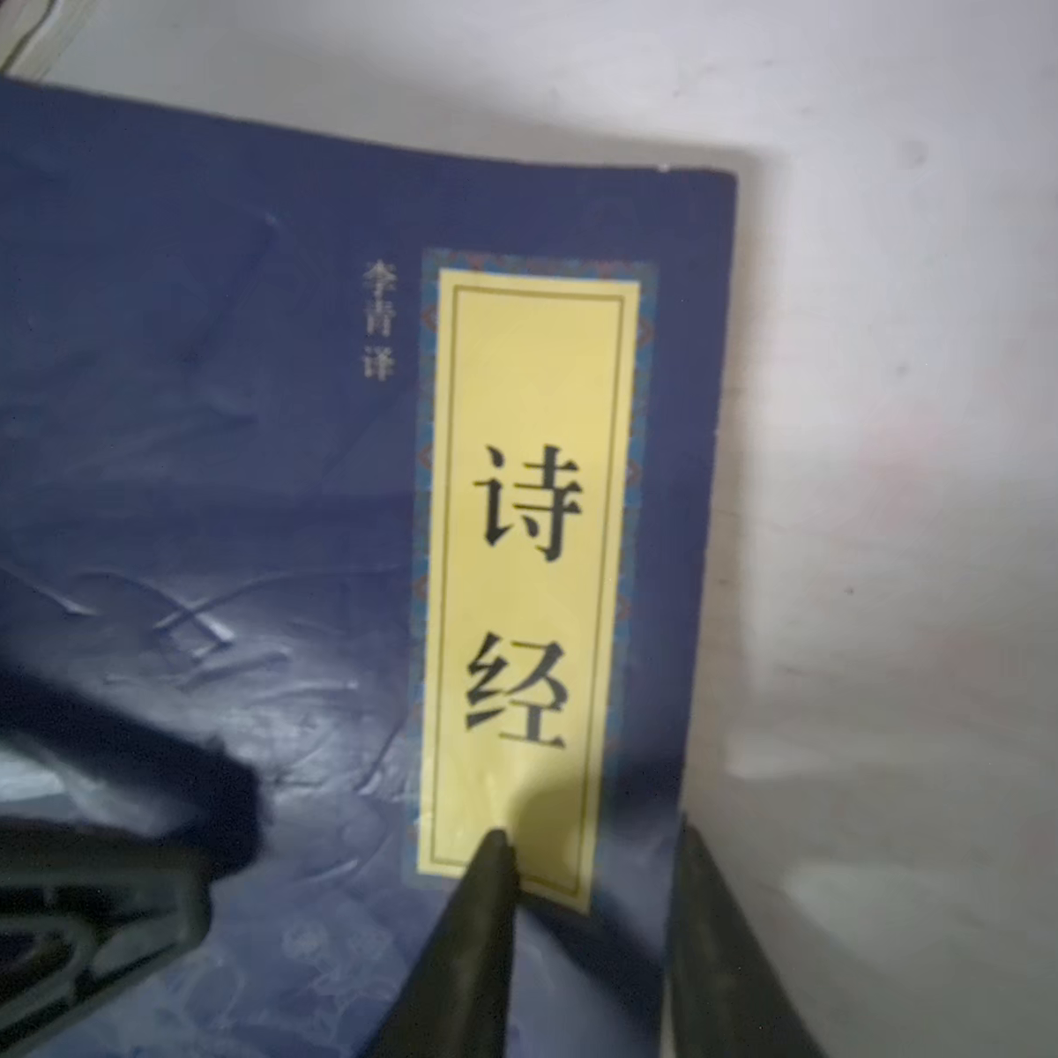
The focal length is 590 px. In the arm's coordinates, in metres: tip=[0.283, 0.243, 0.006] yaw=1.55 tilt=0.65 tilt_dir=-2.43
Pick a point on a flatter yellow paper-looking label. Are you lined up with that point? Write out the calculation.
Flatter yellow paper-looking label: pixel (525, 549)
Going straight down, the gripper lands at: (578, 865)
Offset right in the picture ≈ -0.004 m
Offset up in the picture ≈ 0.047 m
Picture right, in the arm's axes = (cos(yaw), sin(yaw)) = (cos(1.55), sin(1.55)) = (0.021, 1.000)
Picture up, in the arm's axes = (-sin(yaw), cos(yaw)) = (-1.000, 0.021)
Move = offset right * picture right + offset up * picture up = -0.004 * (0.021, 1.000) + 0.047 * (-1.000, 0.021) = (-0.047, -0.003) m
Target = tip + move = (0.283, 0.243) + (-0.047, -0.003) = (0.236, 0.240) m
Length of the move = sqrt((-0.047)^2 + (-0.003)^2) = 0.047 m
Lined up (within 0.02 m)? 0.047 >= 0.02, so no
